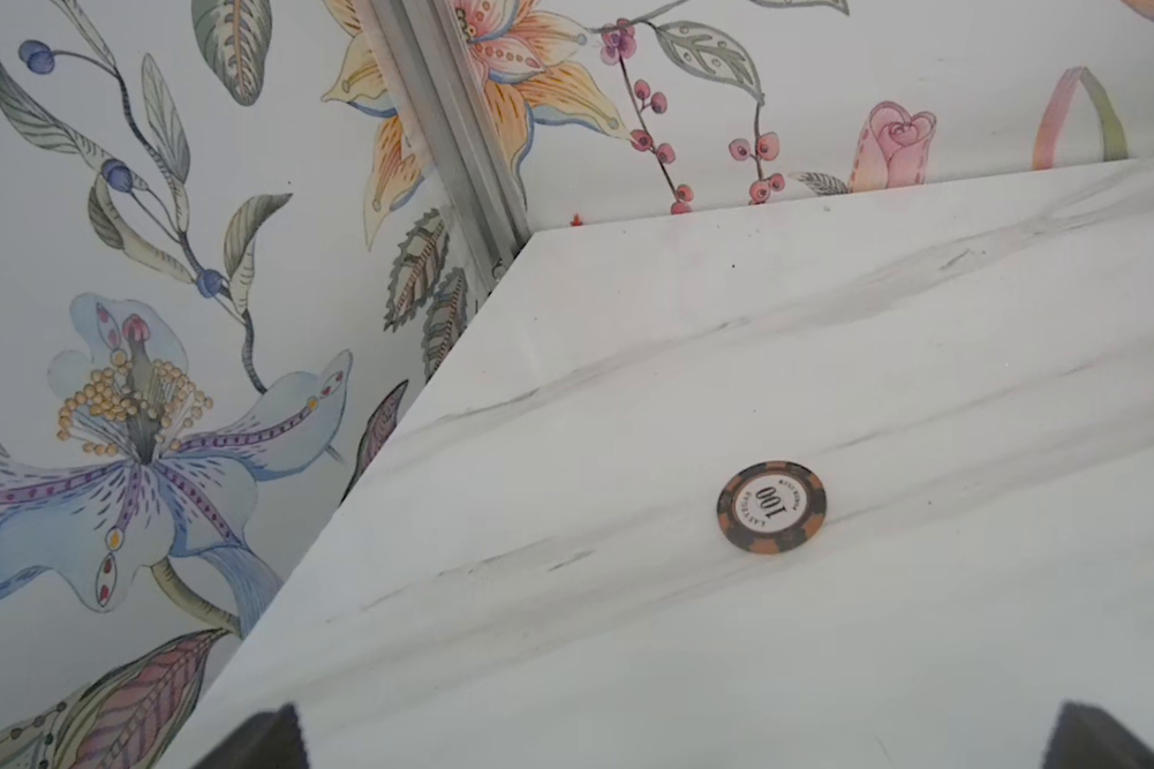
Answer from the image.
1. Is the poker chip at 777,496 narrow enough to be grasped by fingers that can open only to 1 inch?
no
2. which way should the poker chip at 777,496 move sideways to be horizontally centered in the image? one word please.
left
